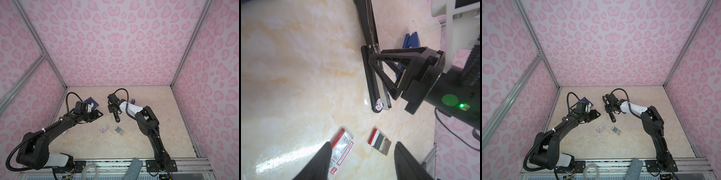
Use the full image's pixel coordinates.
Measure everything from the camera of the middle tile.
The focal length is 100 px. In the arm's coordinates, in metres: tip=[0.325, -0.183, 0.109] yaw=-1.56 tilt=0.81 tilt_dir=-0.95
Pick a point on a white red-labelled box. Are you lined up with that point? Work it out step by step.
White red-labelled box: at (342, 148)
Spot straight below the gripper: (322, 120)
Error right in the picture ~ 0.032 m
Error up in the picture ~ -0.052 m
Picture right, in the arm's axes = (cos(yaw), sin(yaw)) = (cos(-1.56), sin(-1.56)) = (0.011, -1.000)
Picture up, in the arm's axes = (-sin(yaw), cos(yaw)) = (1.000, 0.011)
Move = error right * picture right + error up * picture up = 0.032 * (0.011, -1.000) + (-0.052) * (1.000, 0.011) = (-0.052, -0.033) m
New position = tip + move = (0.325, -0.183) + (-0.052, -0.033) = (0.273, -0.216) m
Length of the move = sqrt((-0.052)**2 + (-0.033)**2) = 0.062 m
Lined up (within 0.02 m)? 0.062 >= 0.02, so no
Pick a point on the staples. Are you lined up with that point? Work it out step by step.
Staples: at (382, 142)
Spot straight below the gripper: (322, 120)
Error right in the picture ~ 0.157 m
Error up in the picture ~ -0.088 m
Picture right, in the arm's axes = (cos(yaw), sin(yaw)) = (cos(-1.56), sin(-1.56)) = (0.011, -1.000)
Picture up, in the arm's axes = (-sin(yaw), cos(yaw)) = (1.000, 0.011)
Move = error right * picture right + error up * picture up = 0.157 * (0.011, -1.000) + (-0.088) * (1.000, 0.011) = (-0.086, -0.158) m
New position = tip + move = (0.325, -0.183) + (-0.086, -0.158) = (0.239, -0.341) m
Length of the move = sqrt((-0.086)**2 + (-0.158)**2) = 0.180 m
Lined up (within 0.02 m)? 0.180 >= 0.02, so no
